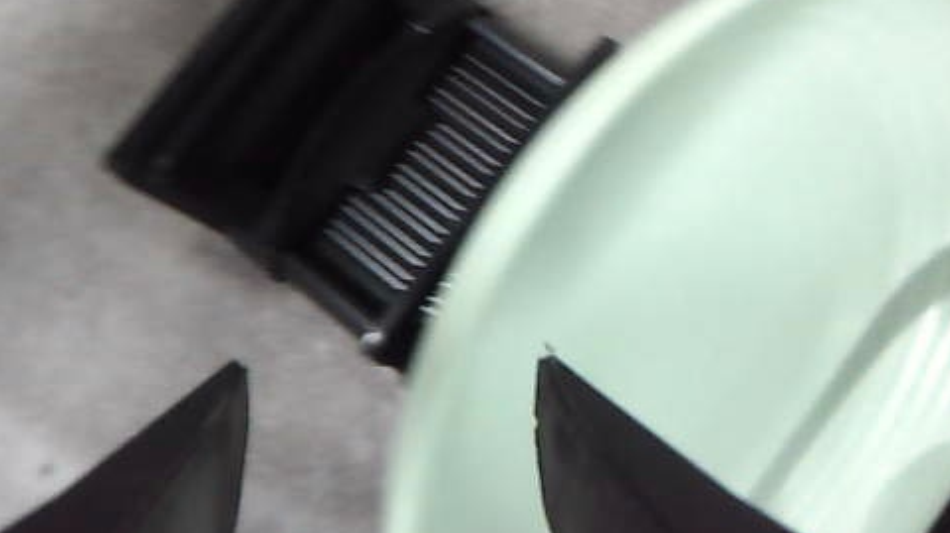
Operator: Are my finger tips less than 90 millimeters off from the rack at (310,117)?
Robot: no
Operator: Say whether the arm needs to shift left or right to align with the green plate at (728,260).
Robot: right
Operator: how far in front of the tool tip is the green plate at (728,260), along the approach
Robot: 78 millimeters
